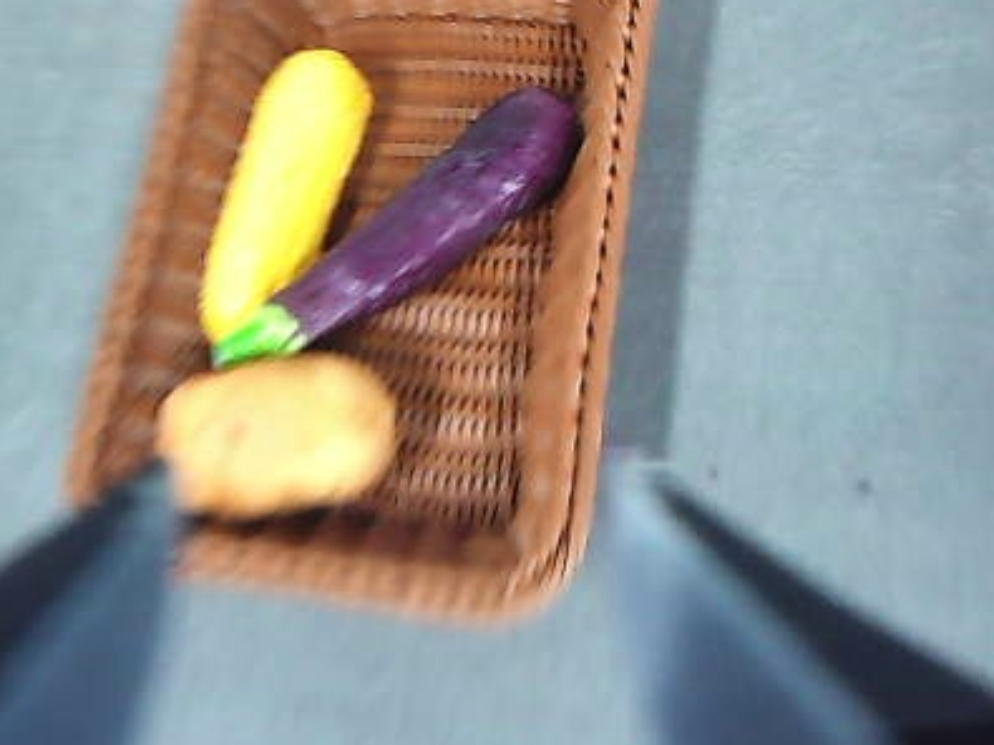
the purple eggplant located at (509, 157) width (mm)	36
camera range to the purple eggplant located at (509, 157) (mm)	438
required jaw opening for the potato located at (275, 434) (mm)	53
